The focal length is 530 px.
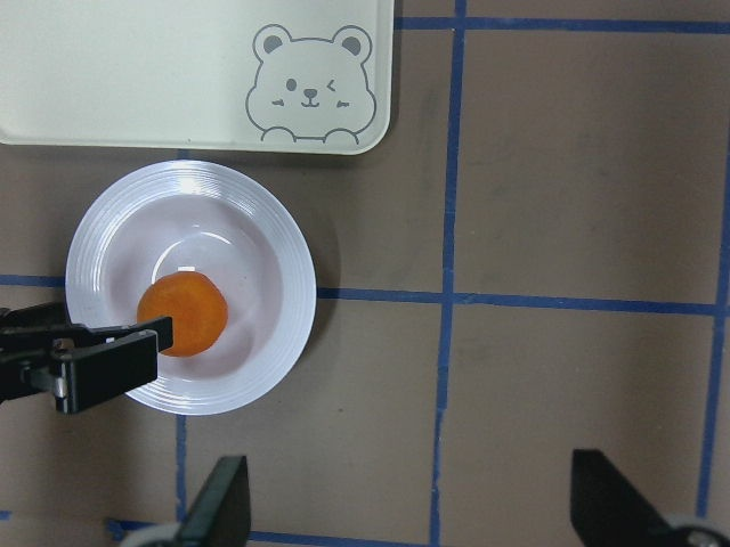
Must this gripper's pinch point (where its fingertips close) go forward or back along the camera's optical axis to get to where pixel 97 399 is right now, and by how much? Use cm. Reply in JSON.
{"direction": "forward", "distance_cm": 10.8}

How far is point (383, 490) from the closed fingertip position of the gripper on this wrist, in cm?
36.5

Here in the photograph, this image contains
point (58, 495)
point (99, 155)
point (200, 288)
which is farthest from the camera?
point (58, 495)

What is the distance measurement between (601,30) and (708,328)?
27.5 cm

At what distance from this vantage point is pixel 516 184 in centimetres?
46.2

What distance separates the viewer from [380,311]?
1.574 ft

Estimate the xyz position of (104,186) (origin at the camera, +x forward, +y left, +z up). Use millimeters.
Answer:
(485, 246, 77)

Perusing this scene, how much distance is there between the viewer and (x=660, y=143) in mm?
451

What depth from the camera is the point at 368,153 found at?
468 millimetres

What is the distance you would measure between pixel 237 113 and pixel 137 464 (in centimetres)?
34.6

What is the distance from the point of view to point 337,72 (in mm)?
462

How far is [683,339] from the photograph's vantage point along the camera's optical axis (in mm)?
464

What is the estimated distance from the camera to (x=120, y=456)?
19.98 inches

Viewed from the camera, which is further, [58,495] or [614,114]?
[58,495]

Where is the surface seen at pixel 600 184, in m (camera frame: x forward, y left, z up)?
(0.457, -0.198, 0.075)

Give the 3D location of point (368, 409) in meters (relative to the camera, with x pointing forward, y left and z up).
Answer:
(0.488, 0.003, -0.129)

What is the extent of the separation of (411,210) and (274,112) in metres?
0.150

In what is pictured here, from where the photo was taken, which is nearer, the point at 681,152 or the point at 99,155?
the point at 681,152

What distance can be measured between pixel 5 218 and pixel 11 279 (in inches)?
2.30

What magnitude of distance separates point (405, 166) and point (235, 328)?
0.702 ft

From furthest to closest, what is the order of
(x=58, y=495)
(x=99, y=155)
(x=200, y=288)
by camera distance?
(x=58, y=495), (x=99, y=155), (x=200, y=288)

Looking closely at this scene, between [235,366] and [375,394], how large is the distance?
130mm

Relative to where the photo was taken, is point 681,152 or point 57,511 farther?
point 57,511

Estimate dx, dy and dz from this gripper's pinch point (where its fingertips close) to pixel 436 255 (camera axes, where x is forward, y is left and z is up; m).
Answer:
(0.312, -0.047, 0.073)

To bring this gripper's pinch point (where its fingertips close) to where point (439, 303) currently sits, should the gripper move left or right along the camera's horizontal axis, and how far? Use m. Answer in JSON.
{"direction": "right", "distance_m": 0.050}

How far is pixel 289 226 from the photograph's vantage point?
445 millimetres

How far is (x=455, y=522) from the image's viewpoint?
49.2 centimetres
